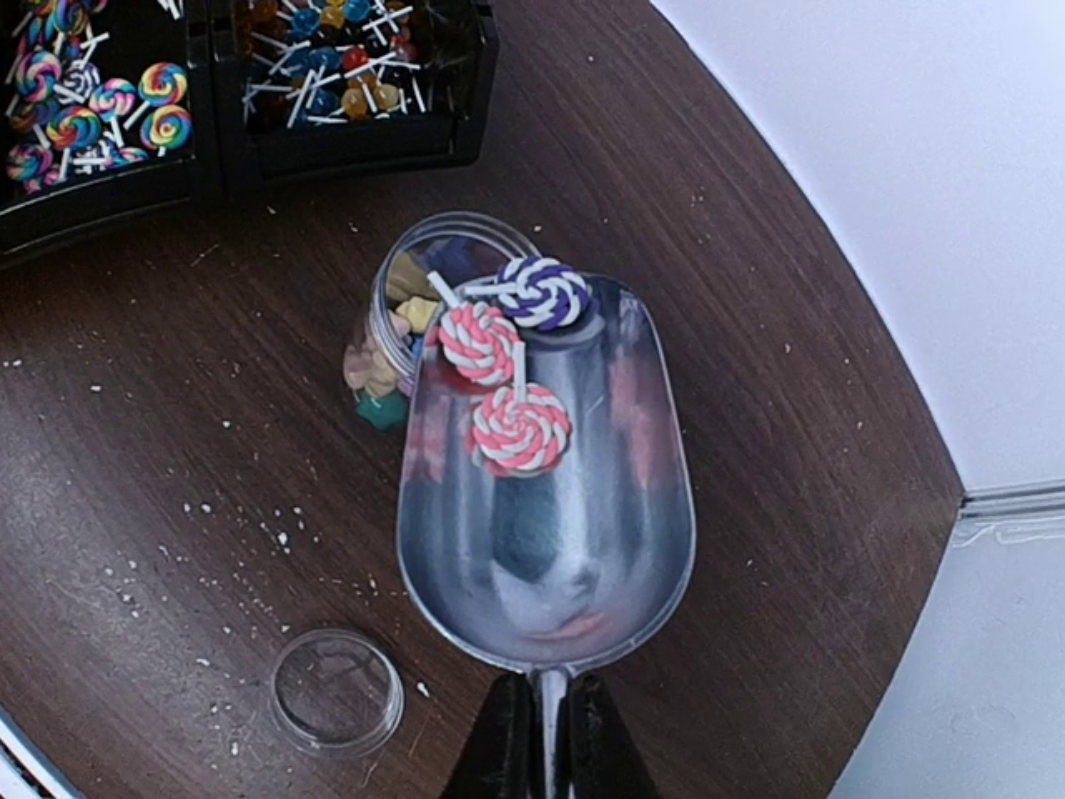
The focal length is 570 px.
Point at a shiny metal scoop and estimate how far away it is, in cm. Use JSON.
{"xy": [549, 573], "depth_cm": 10.7}
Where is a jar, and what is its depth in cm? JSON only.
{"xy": [463, 245], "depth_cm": 18.3}
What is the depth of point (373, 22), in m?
0.246
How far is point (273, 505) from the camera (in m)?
0.248
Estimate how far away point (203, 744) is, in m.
0.205
